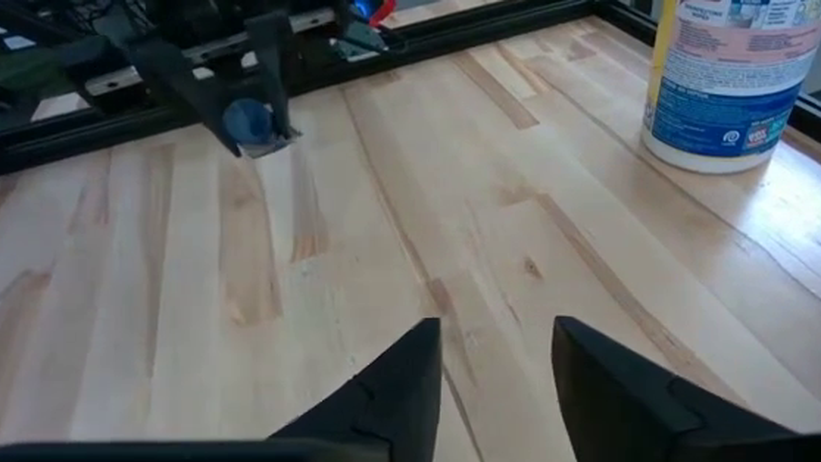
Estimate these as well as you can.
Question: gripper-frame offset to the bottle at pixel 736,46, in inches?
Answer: 6.6 to the right, 3.1 up, 9.6 forward

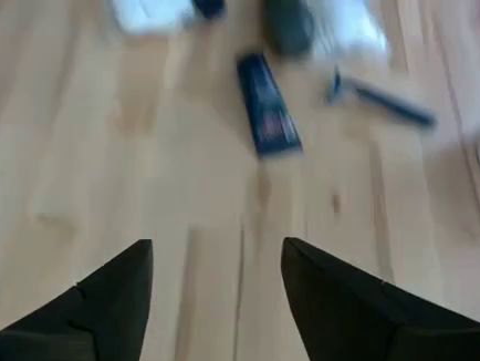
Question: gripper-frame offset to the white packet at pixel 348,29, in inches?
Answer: 6.1 to the right, 3.5 up, 12.6 forward

